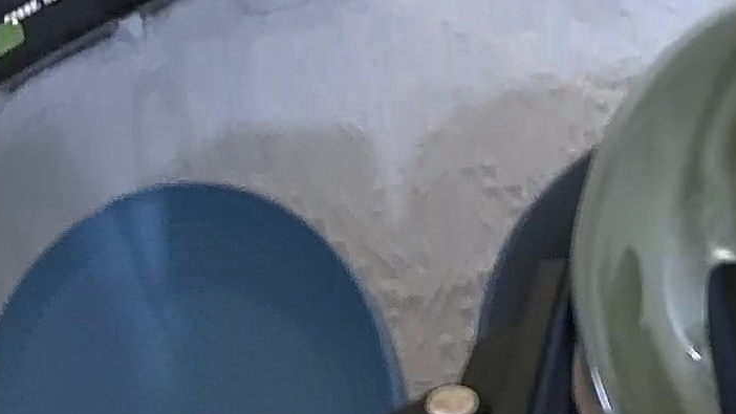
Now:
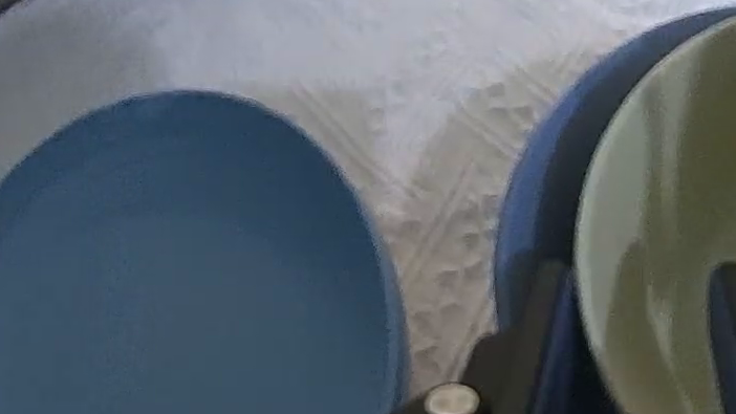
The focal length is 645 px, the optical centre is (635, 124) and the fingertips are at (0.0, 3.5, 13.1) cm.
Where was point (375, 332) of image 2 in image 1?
[380, 401]
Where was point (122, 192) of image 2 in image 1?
[147, 271]
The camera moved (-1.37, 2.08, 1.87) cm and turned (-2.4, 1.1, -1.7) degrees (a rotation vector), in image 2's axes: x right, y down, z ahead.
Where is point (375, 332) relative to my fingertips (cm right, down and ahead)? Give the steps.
Same point in image 1: (380, 401)
Lens distortion: too large to triangulate
Depth ≈ 17.6 cm
Right of the camera ≈ -7.8 cm
Down from the camera ≈ 6.3 cm
Offset = (right, down, depth) − fingertips = (-7.8, 6.3, 17.6) − (0.0, 3.5, 13.1) = (-7.8, 2.8, 4.5) cm
Between the fingers? no
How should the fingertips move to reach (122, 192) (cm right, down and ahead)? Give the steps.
Same point in image 1: (147, 271)
Lens distortion: too large to triangulate
Depth ≈ 19.0 cm
Right of the camera ≈ -19.9 cm
Down from the camera ≈ 2.6 cm
Offset = (right, down, depth) − fingertips = (-19.9, 2.6, 19.0) − (0.0, 3.5, 13.1) = (-19.9, -0.9, 5.9) cm
Between the fingers? no
